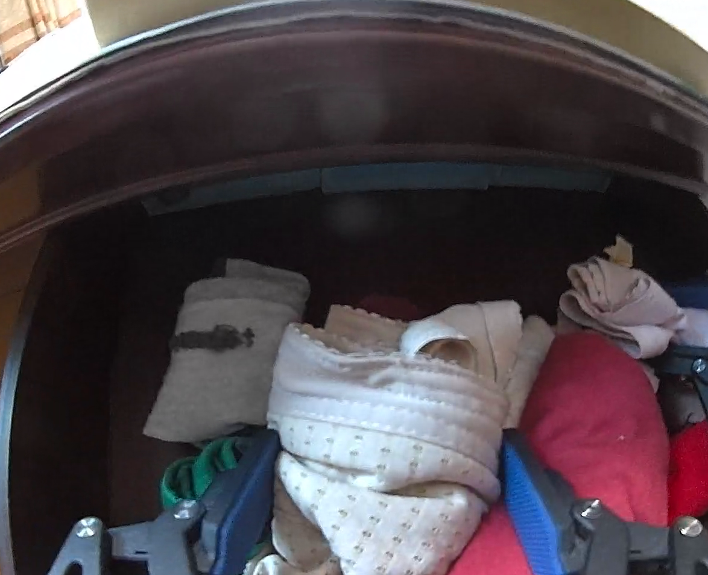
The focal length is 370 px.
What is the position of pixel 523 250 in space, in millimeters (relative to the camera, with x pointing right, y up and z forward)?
(121, 30, 245)

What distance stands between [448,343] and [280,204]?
188 mm

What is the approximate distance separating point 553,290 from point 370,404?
7.09 inches

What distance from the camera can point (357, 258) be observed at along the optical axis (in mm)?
236

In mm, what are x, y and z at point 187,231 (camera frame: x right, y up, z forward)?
(-121, 44, 248)

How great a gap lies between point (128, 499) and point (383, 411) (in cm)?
15.8

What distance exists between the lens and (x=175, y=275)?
22.7 cm

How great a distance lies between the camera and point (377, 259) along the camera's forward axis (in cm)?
23.6

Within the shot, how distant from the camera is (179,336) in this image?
17.3 centimetres

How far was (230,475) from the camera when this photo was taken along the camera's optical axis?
3.52 inches

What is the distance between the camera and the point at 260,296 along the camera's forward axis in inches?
7.34

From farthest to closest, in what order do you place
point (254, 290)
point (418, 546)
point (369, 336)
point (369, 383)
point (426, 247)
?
point (426, 247), point (254, 290), point (369, 336), point (369, 383), point (418, 546)

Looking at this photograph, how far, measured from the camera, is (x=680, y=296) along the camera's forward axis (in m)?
0.151

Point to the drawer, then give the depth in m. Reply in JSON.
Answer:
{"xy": [373, 266], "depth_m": 0.233}

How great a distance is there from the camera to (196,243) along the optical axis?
0.792ft

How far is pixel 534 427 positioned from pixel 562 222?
210mm

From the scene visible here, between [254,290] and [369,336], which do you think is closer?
[369,336]

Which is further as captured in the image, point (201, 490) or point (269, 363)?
point (269, 363)
